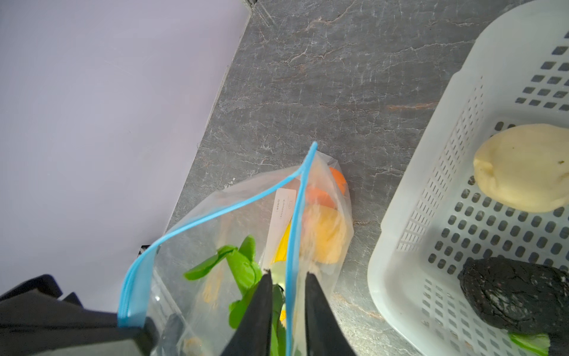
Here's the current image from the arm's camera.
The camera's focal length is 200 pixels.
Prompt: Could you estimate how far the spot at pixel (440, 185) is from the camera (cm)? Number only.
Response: 20.9

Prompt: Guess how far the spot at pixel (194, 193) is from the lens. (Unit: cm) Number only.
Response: 50.0

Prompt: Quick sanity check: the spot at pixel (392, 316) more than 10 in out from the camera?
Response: No.

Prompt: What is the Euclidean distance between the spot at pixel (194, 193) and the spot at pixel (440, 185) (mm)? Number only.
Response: 489

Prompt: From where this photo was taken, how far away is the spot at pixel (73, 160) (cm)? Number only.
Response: 40.5

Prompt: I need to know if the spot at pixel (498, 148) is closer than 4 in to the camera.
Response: No.

